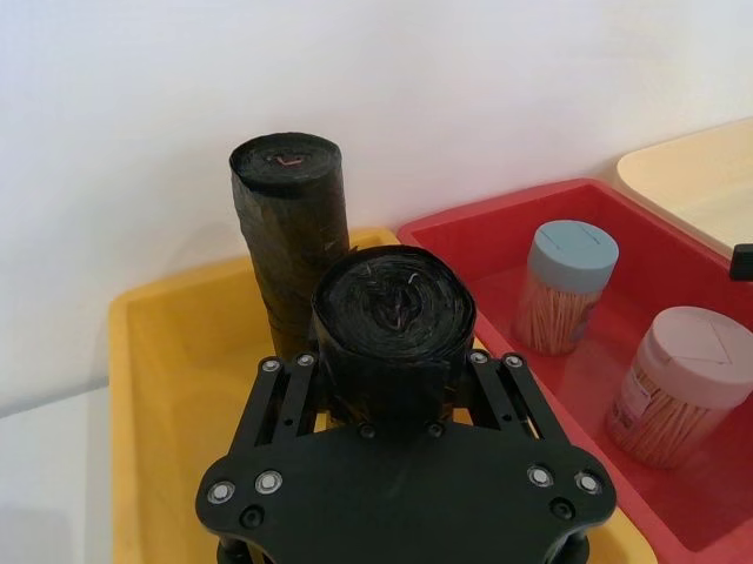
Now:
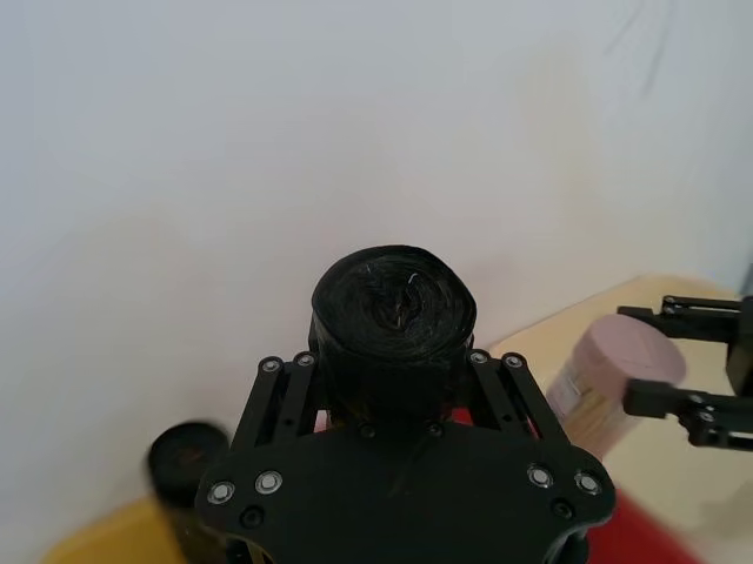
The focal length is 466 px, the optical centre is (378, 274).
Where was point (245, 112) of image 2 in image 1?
out of view
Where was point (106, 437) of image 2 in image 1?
[178, 159]
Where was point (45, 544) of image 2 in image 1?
[119, 276]
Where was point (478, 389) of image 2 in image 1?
on the gripper
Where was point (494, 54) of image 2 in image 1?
out of view
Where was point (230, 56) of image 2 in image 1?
out of view
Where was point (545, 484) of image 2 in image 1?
on the gripper
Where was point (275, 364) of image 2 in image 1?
on the gripper
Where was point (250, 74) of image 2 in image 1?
out of view
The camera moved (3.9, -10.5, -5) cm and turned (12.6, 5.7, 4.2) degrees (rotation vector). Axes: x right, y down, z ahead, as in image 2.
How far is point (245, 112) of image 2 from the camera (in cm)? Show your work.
Same point in image 1: out of view, so can't triangulate
Depth by eye: about 28.1 cm
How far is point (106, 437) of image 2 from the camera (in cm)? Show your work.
Same point in image 1: (178, 159)
Lens distortion: small
Corrected for the turn = (178, 159) rotated by (-12.6, -5.7, -4.2) degrees = (122, 278)
Shift in y = 278 - 437 = -159 px
Pixels from centre = 278 - 274 = 4 px
Depth = (focal length * move down - pixels from centre * move ahead) / shift = (466 * (-10.5) - 4 * (-5)) / (-159) = (-4893 - (-20)) / (-159) = -4873 / (-159) = 30.6 cm
